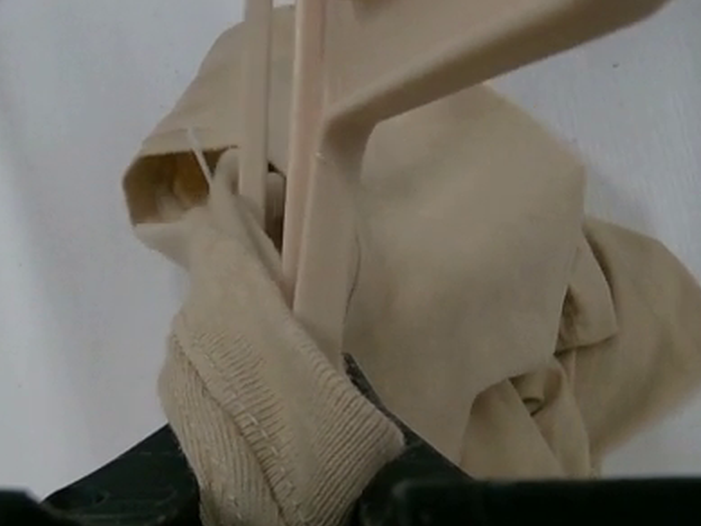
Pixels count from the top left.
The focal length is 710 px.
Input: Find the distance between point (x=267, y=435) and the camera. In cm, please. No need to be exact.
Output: About 8cm
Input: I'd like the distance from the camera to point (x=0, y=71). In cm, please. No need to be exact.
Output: About 45cm
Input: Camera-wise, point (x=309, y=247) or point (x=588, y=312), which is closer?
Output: Point (x=309, y=247)
